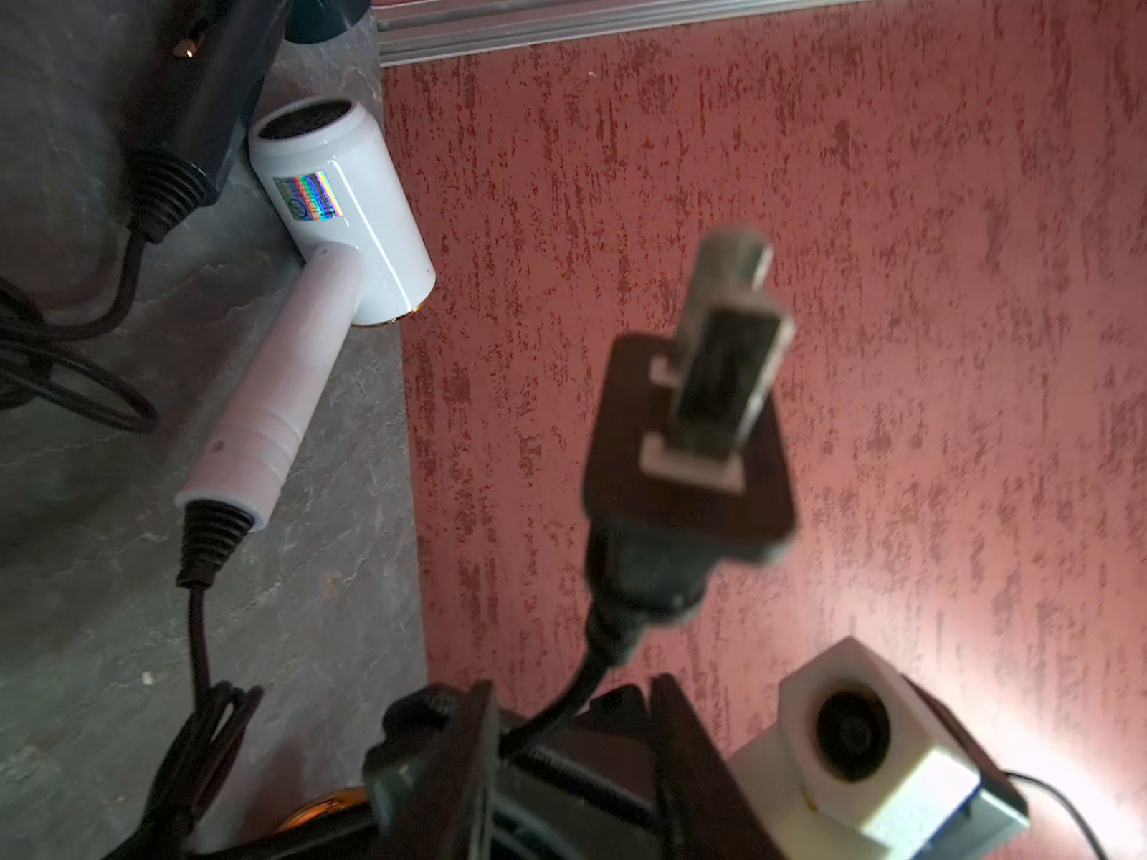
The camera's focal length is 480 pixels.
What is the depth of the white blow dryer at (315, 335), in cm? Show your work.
True size ~ 19.4 cm
Edge pixels: (288, 472), (362, 105)
Apparent size = sqrt((362 - 288)**2 + (472 - 105)**2) = 374 px
Depth = focal length * true size / apparent size = 480 * 19.4 / 374 = 24.9 cm
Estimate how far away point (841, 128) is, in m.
0.479
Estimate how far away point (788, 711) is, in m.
0.132
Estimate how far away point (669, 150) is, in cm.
49.5
